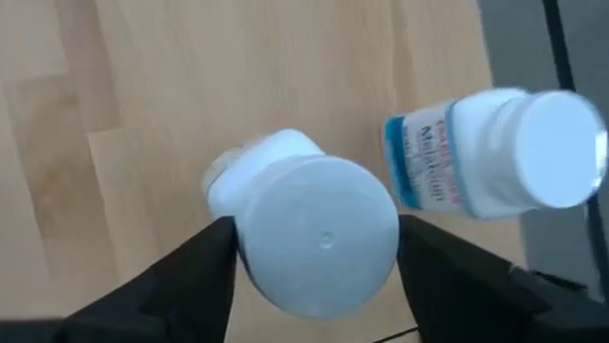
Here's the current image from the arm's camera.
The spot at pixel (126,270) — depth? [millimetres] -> 301 mm
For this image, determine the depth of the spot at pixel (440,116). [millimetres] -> 163 mm
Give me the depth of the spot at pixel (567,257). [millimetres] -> 1394 mm
